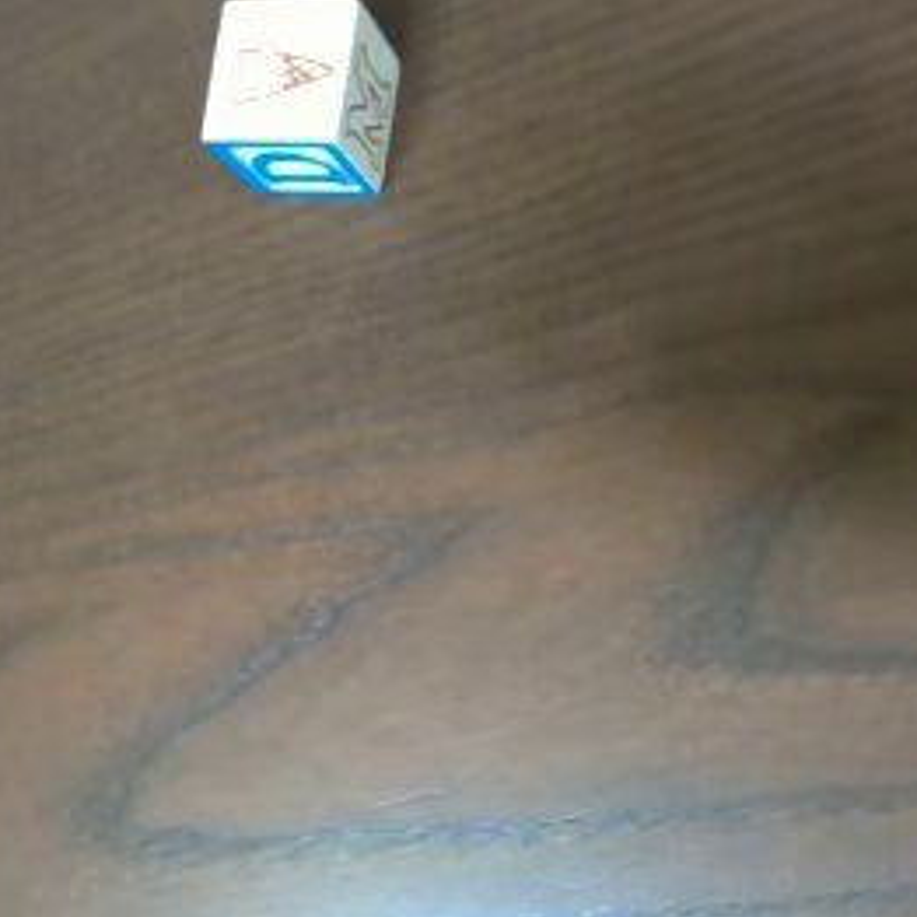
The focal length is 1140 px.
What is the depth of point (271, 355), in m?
0.251
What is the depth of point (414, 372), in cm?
24.0
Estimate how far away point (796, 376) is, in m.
0.216
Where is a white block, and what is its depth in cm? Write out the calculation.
Position in the image: (302, 103)
Opposite edges: (213, 89), (394, 101)
Apparent size = sqrt((394 - 213)^2 + (101 - 89)^2) = 181 px
Real size: about 3.8 cm
Depth = focal length * real size / apparent size = 1140 * 3.8 / 181 = 23.9 cm
